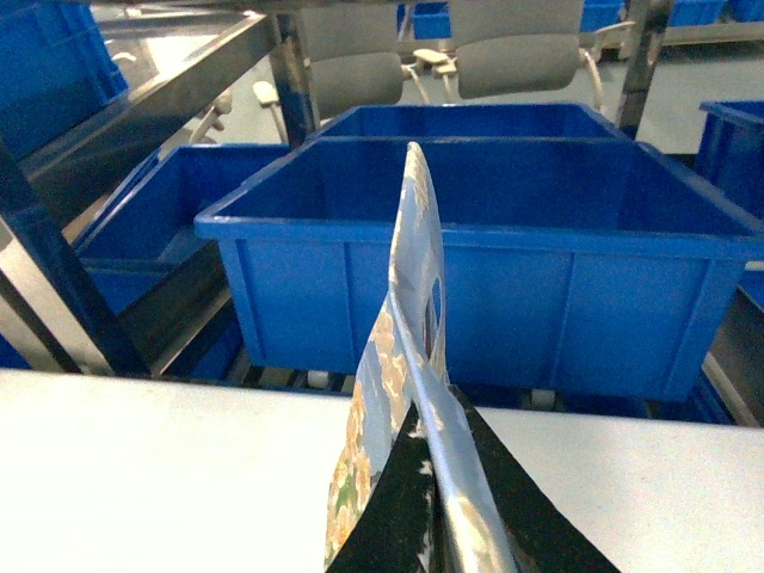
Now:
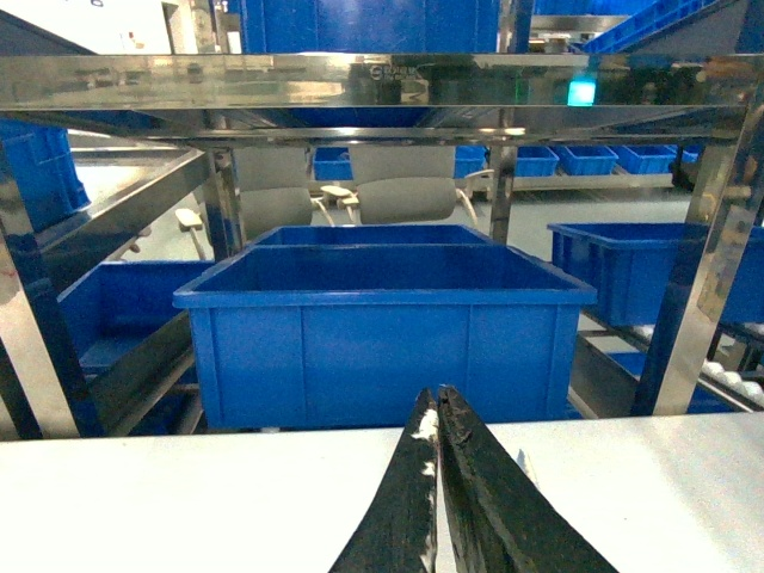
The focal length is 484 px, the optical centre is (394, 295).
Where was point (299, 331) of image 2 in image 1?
[344, 271]
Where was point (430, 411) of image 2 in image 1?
on the gripper
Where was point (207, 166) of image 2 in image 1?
[270, 33]
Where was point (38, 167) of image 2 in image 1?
[55, 49]
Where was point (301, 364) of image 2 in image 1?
[349, 309]
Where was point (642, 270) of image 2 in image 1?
out of view
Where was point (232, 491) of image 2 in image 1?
[250, 473]
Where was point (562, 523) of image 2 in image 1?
on the gripper
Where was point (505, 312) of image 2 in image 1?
[626, 263]
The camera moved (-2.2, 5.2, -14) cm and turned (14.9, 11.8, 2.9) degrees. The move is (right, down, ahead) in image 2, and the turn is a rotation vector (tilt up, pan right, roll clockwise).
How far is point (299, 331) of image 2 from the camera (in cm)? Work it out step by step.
Match in image 1: (344, 271)
Lens distortion: small
Without the rotation = (344, 271) rotated by (-14.9, -11.8, -2.9) degrees = (239, 406)
Disparity in y = 406 − 331 = 75 px
Pixels from centre = 406 − 295 = 111 px
Depth = (focal length × move down − pixels from centre × move ahead) ÷ disparity = (484 × 5.2 − 111 × (-14)) ÷ 75 = (2516.8 − (-1554)) ÷ 75 = 4070.8 ÷ 75 = 54.3 cm
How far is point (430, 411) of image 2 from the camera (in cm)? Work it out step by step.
Match in image 1: it moves with the camera, so can't triangulate
Depth by eye ≈ 9.0 cm
